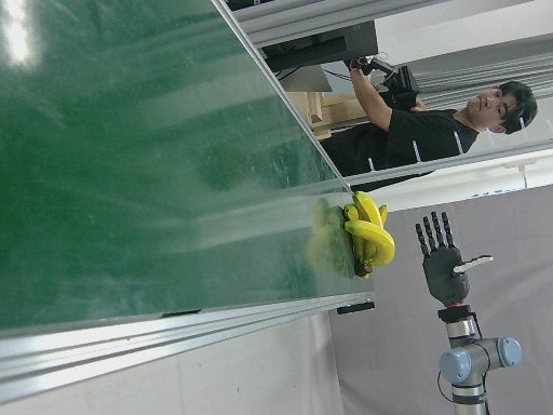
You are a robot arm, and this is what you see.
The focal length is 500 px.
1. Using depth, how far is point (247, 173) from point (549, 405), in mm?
1498 millimetres.
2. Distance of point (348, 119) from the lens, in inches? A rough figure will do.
85 inches.
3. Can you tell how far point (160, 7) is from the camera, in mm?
301 millimetres.
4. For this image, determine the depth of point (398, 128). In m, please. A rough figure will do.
1.83 metres.
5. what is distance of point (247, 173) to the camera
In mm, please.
415 millimetres.
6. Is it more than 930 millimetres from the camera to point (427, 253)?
Yes.
